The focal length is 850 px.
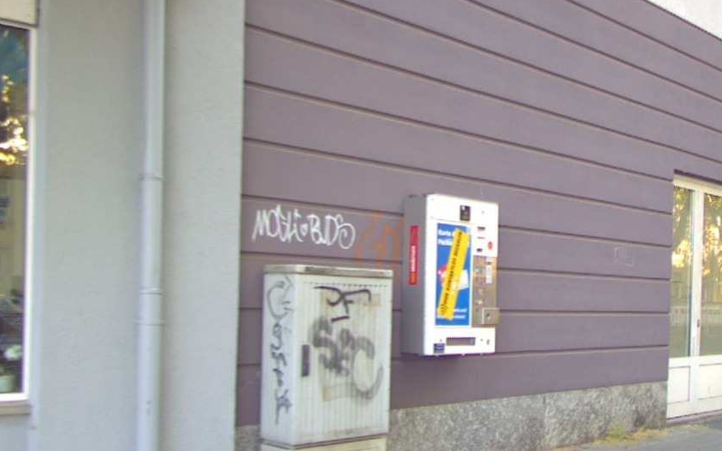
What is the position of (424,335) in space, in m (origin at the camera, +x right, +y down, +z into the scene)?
(0.42, 0.70, 5.54)

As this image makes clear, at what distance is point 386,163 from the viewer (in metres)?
5.67

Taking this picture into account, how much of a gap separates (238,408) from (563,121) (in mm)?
3759

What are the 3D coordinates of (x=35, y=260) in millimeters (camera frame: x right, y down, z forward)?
(-1627, 174, 4313)

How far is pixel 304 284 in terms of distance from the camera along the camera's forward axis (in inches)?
186

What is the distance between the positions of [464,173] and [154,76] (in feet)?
8.29

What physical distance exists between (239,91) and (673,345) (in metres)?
5.52

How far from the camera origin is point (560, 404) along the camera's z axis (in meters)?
6.90

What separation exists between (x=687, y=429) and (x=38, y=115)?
631cm

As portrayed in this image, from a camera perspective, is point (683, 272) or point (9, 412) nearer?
point (9, 412)

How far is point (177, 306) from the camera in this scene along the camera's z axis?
4.55 meters

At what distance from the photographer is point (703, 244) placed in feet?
29.1

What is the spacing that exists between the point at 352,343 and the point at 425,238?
3.23ft

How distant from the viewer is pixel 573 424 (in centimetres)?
702

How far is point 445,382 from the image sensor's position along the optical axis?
19.4ft

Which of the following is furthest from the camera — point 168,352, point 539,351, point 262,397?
point 539,351

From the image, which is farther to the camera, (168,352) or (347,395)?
(347,395)

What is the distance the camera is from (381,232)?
5.59 m

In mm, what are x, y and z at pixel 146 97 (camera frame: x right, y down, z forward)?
(-1093, -619, 4456)

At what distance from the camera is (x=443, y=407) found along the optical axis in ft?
19.6

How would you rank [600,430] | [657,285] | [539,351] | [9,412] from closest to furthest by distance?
[9,412], [539,351], [600,430], [657,285]

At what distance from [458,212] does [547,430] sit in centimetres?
217

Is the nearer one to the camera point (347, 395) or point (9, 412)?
point (9, 412)
